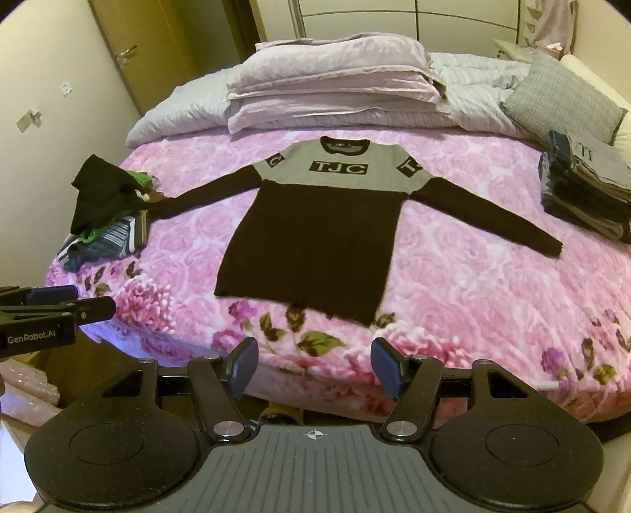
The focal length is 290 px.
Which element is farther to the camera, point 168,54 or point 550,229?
point 168,54

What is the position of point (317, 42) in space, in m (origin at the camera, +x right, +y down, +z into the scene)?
(0.025, -0.907, 0.906)

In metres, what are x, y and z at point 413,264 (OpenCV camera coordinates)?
(0.207, -0.012, 0.569)

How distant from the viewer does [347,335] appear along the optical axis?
50.7 cm

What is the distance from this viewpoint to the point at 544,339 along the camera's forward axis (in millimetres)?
408

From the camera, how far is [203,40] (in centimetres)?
207.6

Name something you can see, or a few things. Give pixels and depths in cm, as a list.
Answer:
- dark brown sweater [312, 245]: 63.7 cm
- pink floral bedspread [473, 284]: 51.4 cm

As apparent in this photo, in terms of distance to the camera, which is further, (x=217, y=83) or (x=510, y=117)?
(x=217, y=83)

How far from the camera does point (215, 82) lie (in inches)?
45.97

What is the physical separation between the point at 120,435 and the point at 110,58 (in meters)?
2.507

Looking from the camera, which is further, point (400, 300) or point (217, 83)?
point (217, 83)

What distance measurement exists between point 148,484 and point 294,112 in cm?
104.0

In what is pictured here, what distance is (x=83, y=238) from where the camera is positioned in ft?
2.345

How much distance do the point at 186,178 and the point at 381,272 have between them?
751 millimetres

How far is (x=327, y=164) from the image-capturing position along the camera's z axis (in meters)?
0.808

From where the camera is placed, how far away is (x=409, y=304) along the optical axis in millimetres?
519

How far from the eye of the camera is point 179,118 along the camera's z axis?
3.375ft

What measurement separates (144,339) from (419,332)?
2.113 feet
